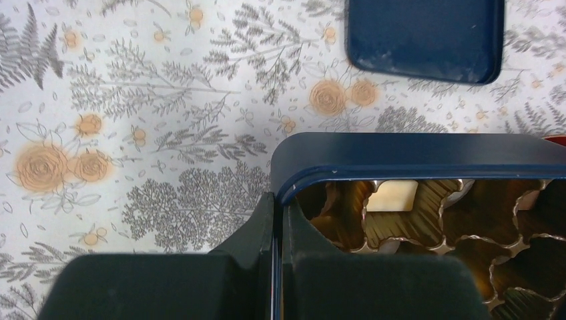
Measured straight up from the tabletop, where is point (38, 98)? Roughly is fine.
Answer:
About 0 mm.
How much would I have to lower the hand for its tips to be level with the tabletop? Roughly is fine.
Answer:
About 141 mm.
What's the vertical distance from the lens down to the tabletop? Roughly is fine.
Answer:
About 289 mm.
